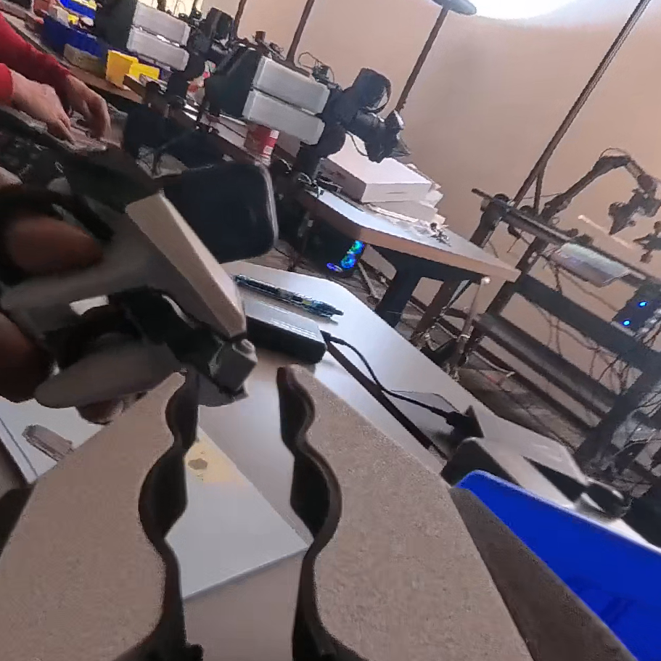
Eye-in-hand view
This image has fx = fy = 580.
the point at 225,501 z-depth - 31.1 centimeters.
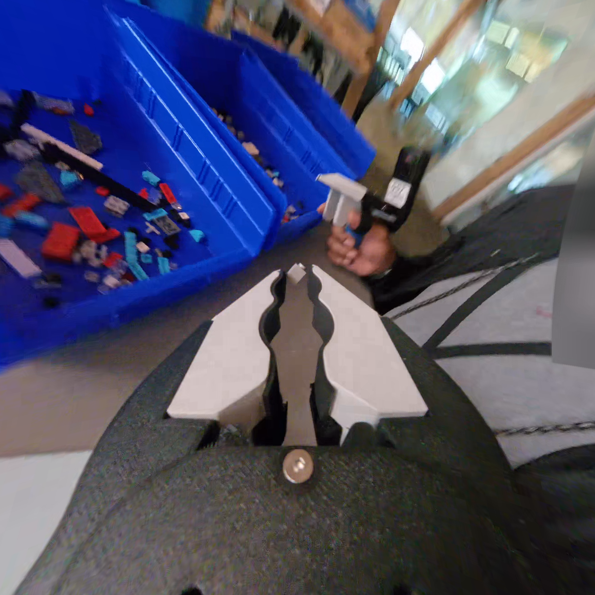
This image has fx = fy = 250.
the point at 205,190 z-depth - 26.9 centimeters.
